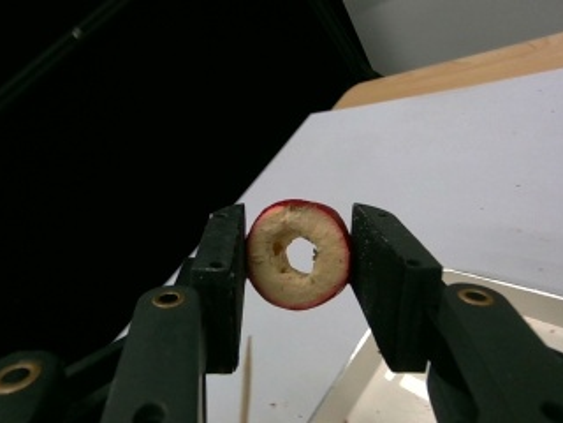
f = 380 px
| extra camera distance the spot at (475, 20) compared to the spot at (421, 258) | 118.7 centimetres. |
| greater camera distance (the spot at (451, 385), the spot at (289, 341)) | The spot at (289, 341). |
| camera depth of the spot at (372, 129) | 46.0 centimetres. |
| sensor-to-spot at (447, 371) distance | 6.5 centimetres. |
